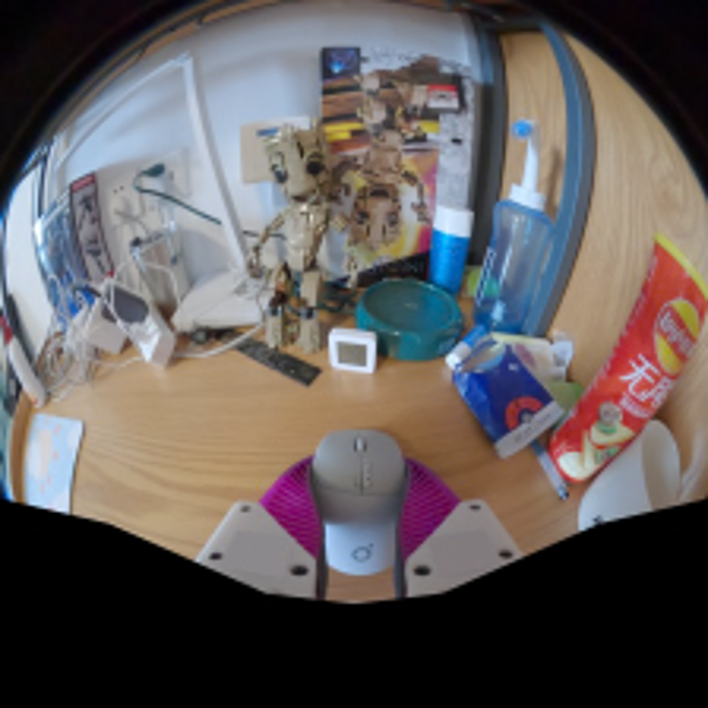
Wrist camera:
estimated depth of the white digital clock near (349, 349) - 10.1 inches
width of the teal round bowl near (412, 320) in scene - 4.5 inches
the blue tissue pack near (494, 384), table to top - 1.2 inches
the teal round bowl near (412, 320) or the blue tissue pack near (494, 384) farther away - the teal round bowl
